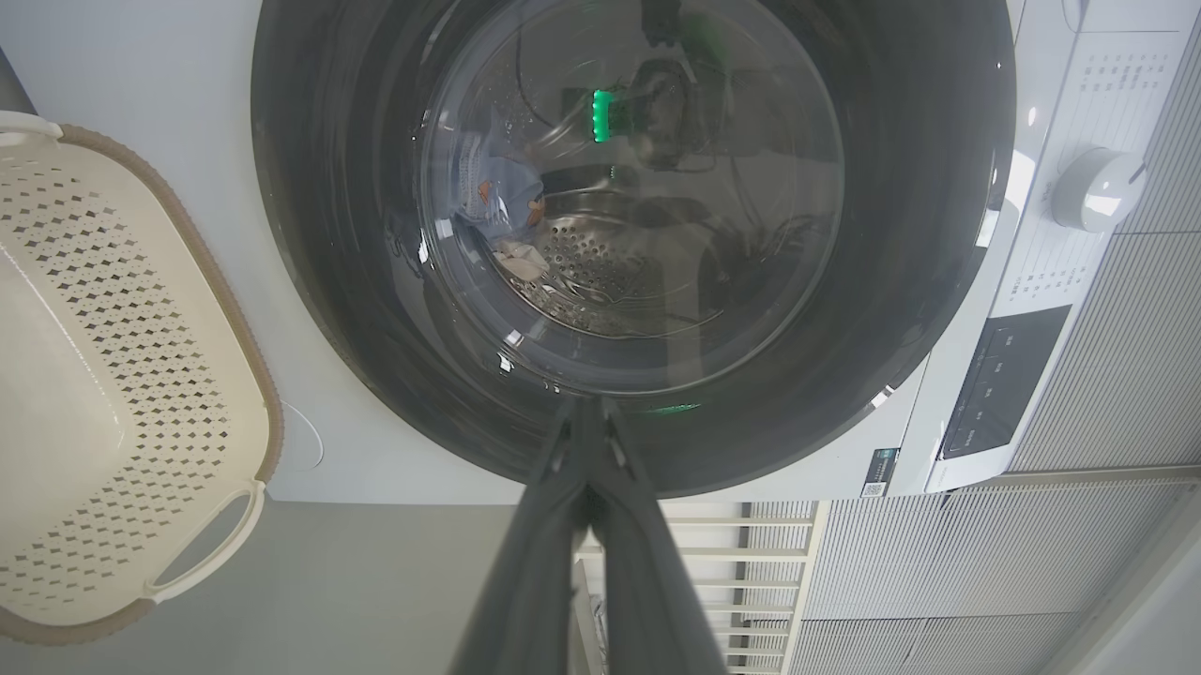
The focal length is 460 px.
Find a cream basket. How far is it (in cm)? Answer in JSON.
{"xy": [103, 395], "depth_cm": 36.5}
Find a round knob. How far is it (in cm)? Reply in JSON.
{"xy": [1093, 187], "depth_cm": 27.0}
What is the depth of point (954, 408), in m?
0.366
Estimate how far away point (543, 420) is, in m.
0.376
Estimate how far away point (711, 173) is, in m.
0.318
